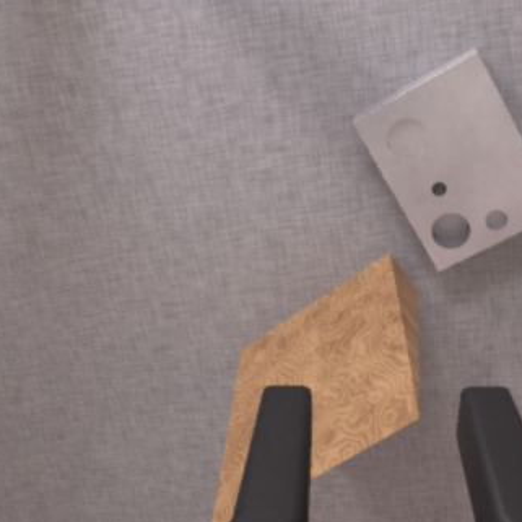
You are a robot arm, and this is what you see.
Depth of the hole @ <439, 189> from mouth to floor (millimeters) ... 16 mm
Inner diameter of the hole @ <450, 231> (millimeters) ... 26 mm
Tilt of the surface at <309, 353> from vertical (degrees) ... 12°
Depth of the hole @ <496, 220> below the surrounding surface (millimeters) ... 9 mm
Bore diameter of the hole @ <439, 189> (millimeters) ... 10 mm
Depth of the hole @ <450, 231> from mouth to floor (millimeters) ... 22 mm
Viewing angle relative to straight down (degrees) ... 25°
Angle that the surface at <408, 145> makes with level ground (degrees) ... 0°
